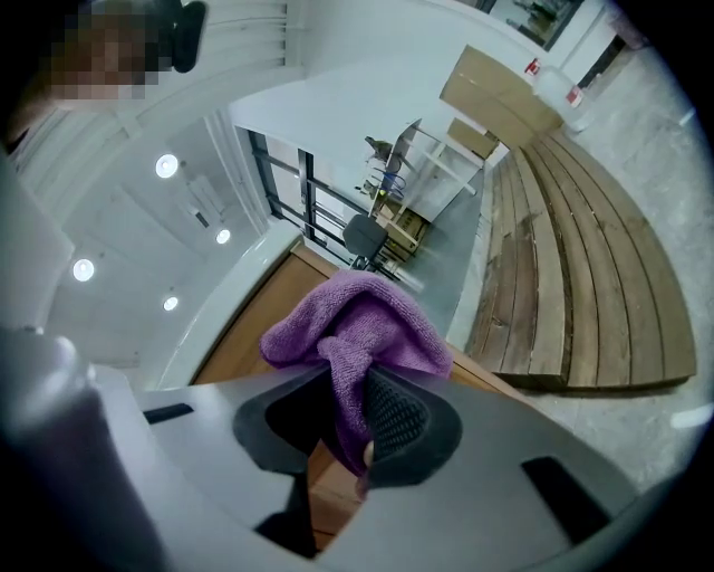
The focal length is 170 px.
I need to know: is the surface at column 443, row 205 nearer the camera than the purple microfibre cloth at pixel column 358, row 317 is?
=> No
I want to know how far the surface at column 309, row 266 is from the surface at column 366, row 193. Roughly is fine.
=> 2.0 m
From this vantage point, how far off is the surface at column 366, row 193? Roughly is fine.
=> 1.9 m
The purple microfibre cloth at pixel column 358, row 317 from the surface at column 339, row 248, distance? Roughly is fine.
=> 5.3 m
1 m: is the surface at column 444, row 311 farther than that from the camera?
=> No
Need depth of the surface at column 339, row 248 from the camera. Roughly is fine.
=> 5.3 m
